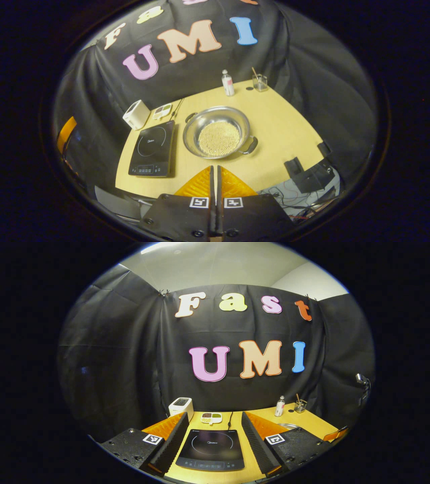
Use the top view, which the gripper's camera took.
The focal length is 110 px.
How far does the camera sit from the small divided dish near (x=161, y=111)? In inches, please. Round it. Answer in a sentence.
Along the camera's viewing axis, the small divided dish near (x=161, y=111) is 29 in out.

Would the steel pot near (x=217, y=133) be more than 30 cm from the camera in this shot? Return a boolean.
true

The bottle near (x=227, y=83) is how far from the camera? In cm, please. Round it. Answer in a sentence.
The z-distance from the camera to the bottle near (x=227, y=83) is 62 cm.

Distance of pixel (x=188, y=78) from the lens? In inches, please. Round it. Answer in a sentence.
Pixel (x=188, y=78) appears at a camera distance of 29 in.

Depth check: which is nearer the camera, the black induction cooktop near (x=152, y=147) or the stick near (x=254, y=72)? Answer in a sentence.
Checking the black induction cooktop near (x=152, y=147) against the stick near (x=254, y=72), the one with less depth is the black induction cooktop.

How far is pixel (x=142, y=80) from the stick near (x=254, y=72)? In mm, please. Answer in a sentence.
The segment joining pixel (x=142, y=80) and the stick near (x=254, y=72) has a length of 872 mm.

